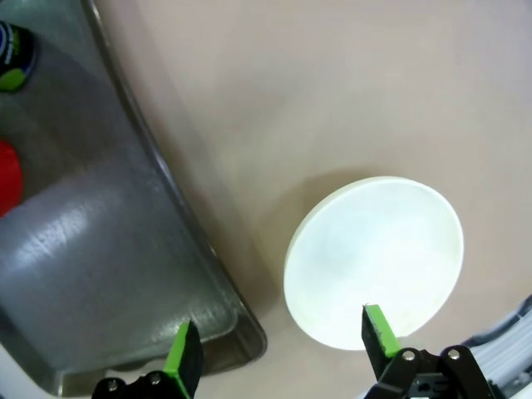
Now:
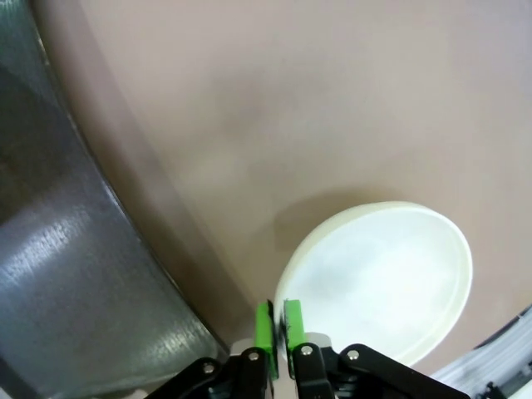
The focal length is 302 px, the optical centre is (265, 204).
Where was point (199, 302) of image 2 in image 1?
[225, 269]
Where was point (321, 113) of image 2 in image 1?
[340, 106]
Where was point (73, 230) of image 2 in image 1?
[113, 198]
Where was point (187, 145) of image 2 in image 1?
[226, 126]
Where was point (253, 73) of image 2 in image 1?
[286, 70]
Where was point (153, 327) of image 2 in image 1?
[179, 293]
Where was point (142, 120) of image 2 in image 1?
[188, 102]
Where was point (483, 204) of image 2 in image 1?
[477, 193]
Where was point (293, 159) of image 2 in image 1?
[315, 143]
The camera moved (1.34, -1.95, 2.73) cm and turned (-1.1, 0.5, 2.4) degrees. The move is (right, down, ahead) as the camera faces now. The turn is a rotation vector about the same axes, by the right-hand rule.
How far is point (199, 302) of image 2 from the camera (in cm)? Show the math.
In image 1: (225, 269)
Lens distortion: too large to triangulate
Depth by eye ≈ 18.4 cm
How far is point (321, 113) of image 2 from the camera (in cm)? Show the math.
In image 1: (340, 106)
Lens distortion: too large to triangulate
Depth by eye ≈ 15.2 cm
